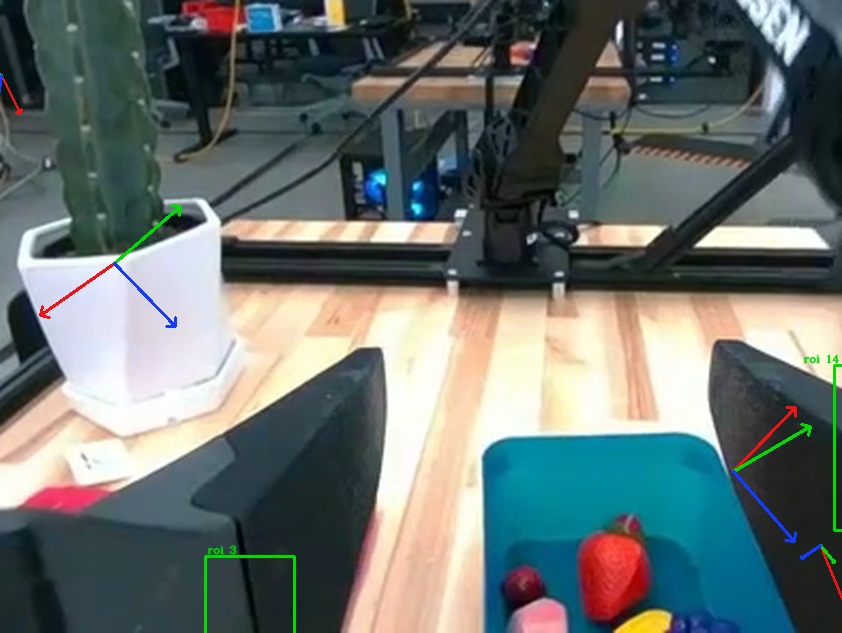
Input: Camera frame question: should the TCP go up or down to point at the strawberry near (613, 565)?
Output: down
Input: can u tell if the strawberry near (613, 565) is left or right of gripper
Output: right
